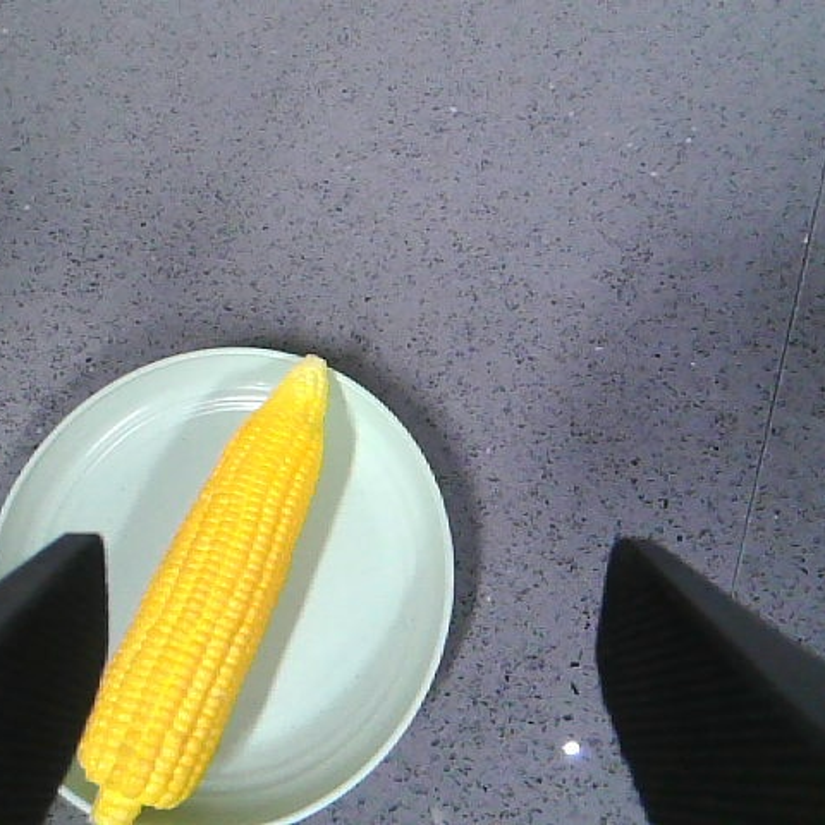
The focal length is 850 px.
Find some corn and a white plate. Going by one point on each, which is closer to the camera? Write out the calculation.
Corn: at (176, 674), depth ≈ 31.0 cm
White plate: at (344, 671), depth ≈ 34.4 cm
Compare the depths: 31.0 < 34.4
Closer to the camera: corn
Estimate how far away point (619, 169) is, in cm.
42.6
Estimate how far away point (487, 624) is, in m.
0.351
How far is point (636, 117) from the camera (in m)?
0.436
